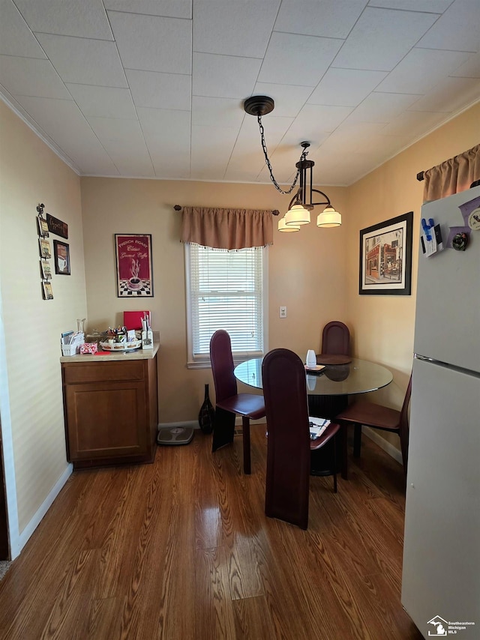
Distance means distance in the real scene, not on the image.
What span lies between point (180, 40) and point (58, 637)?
267 cm

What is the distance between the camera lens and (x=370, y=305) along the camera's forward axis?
298cm

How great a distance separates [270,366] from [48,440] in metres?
1.70

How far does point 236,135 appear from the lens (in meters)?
2.19

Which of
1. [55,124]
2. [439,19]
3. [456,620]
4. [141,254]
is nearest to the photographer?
[456,620]

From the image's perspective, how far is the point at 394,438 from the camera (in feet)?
8.77

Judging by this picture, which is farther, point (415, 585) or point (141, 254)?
point (141, 254)

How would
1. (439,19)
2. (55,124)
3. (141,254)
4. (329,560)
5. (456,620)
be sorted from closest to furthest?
1. (456,620)
2. (439,19)
3. (329,560)
4. (55,124)
5. (141,254)

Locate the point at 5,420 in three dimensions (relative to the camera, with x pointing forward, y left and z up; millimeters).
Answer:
(1653, 1286, -553)

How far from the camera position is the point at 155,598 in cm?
145

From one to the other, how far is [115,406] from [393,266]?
105 inches

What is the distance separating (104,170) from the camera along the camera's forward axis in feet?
9.26

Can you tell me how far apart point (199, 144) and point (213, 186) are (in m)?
0.80

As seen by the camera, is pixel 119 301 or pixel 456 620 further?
pixel 119 301

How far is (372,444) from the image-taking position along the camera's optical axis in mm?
2941

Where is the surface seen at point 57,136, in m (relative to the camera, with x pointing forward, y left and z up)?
(2.18, 1.32, 1.33)

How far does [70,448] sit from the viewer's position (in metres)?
2.47

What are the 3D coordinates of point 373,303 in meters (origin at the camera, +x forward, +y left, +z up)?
(2.94, -1.30, 0.16)

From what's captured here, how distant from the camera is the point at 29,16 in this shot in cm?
123

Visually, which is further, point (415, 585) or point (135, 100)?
point (135, 100)

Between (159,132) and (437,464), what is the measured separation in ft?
8.24

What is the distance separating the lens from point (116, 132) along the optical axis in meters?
2.14

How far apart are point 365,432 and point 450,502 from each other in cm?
221
